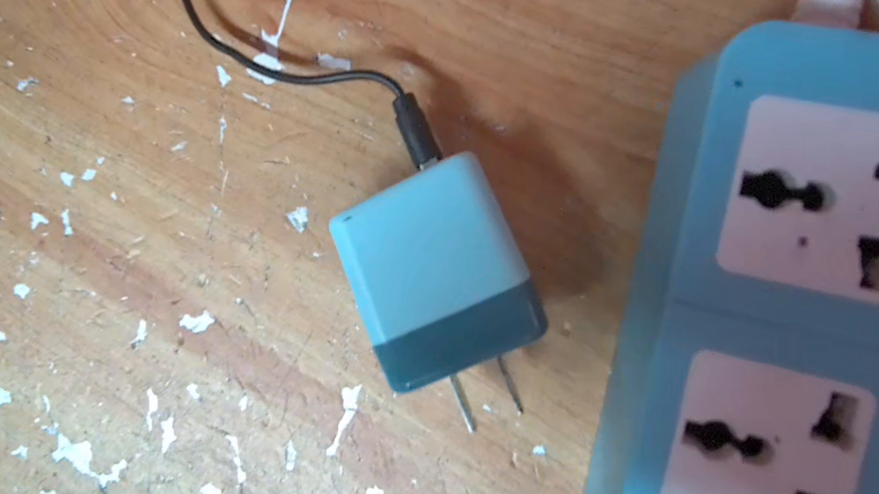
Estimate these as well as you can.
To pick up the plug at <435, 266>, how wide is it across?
The plug at <435, 266> measures 0.039 meters across.

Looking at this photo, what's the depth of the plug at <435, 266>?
Seen from the camera, the plug at <435, 266> lies at a depth of 0.137 meters.

